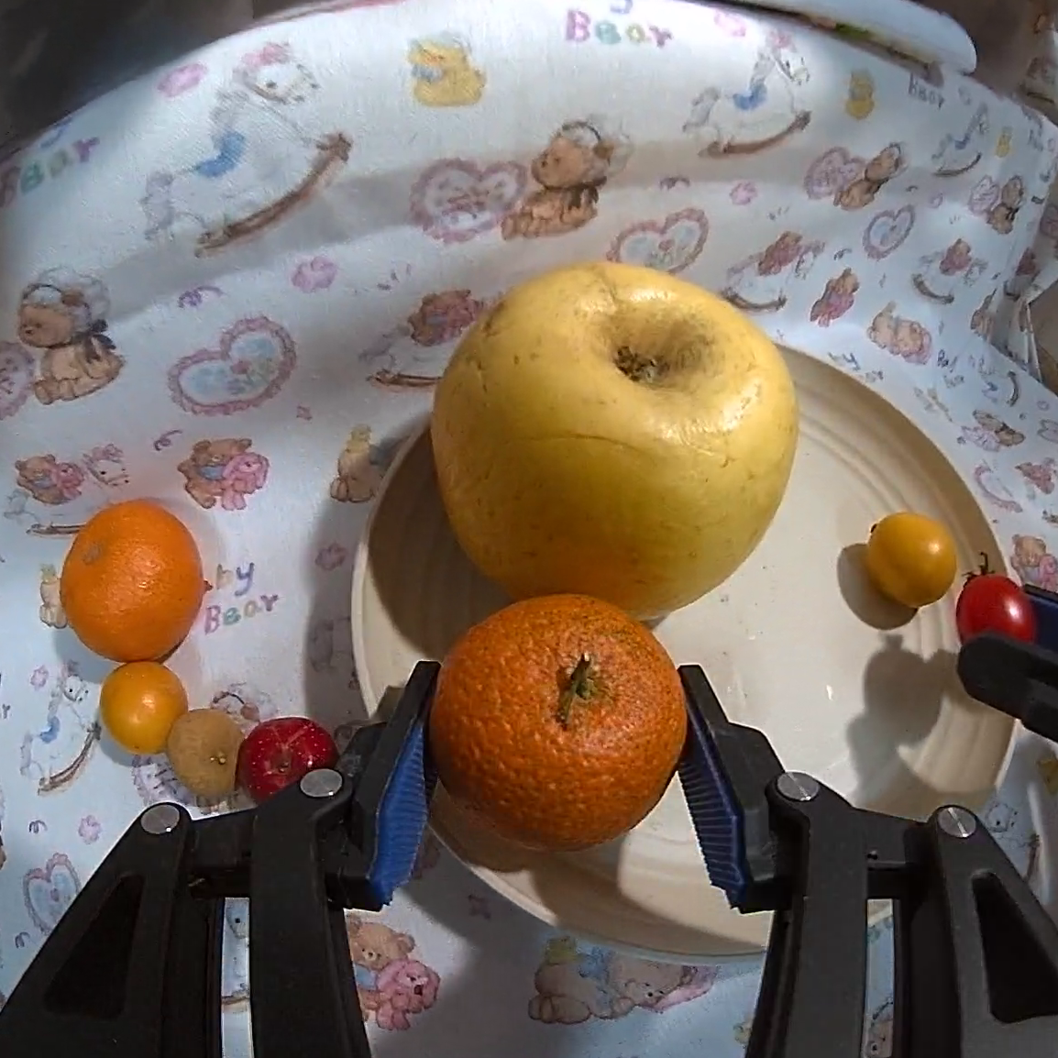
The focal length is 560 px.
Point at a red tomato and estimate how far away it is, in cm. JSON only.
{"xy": [278, 753], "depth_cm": 11.8}
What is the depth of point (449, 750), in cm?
9.0
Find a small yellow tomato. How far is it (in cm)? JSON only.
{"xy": [909, 550], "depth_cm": 14.2}
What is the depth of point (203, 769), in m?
0.116
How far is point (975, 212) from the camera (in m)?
0.190
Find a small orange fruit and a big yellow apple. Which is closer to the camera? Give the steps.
Small orange fruit: at (135, 587), depth ≈ 12.5 cm
Big yellow apple: at (619, 422), depth ≈ 10.0 cm
Compare the depths: 10.0 < 12.5
Closer: big yellow apple
